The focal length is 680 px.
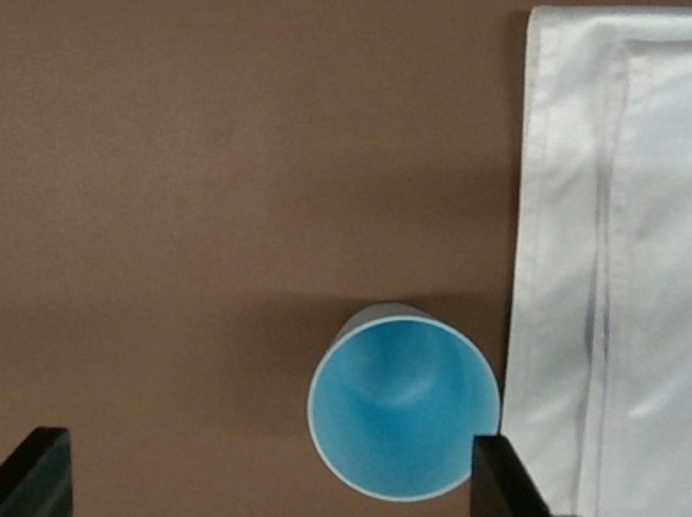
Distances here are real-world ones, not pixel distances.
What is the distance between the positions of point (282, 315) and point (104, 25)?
0.176 meters

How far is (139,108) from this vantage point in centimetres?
34.4

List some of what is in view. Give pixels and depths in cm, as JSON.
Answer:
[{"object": "blue cup", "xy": [402, 405], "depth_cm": 35.9}]

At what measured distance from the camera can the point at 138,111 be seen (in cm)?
34.4

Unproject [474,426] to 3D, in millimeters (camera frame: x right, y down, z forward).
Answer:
(55, 72, 305)

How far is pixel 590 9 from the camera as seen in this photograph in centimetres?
33.7

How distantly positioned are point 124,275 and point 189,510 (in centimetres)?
13.0

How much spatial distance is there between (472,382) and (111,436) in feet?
0.630

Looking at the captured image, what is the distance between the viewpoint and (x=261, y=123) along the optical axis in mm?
345

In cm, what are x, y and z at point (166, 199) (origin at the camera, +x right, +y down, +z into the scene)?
(-9.3, -3.1, 34.9)

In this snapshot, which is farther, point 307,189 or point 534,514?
point 307,189

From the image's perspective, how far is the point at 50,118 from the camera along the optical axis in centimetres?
34.4

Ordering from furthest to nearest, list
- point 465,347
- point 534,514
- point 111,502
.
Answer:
point 111,502 > point 465,347 > point 534,514

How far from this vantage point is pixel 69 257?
352mm

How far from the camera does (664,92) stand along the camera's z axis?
0.342m

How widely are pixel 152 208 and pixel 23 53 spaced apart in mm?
105

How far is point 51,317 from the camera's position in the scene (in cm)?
35.6

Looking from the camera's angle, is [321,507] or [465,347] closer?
[465,347]
